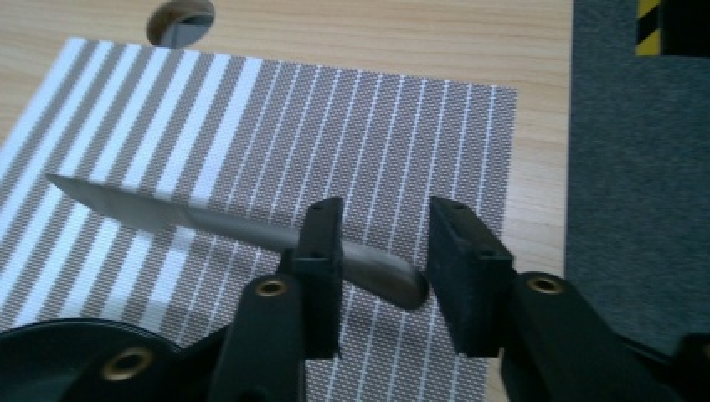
How far is the point at [198, 54] from where the picture was taken? No need to be exact. Say it as you would aloud.
Answer:
nine inches
Tell me whether the placemat located at [275, 126] is closer to the camera than the knife located at [210, 221]. (Y/N)
Answer:
N
Please report the distance between the lens and the point at [551, 198]. No need to be exact. Say it as you would aloud.
Answer:
seven inches
Pick the farther one: the point at [62, 226] or the point at [449, 360].
Answer:
the point at [62, 226]
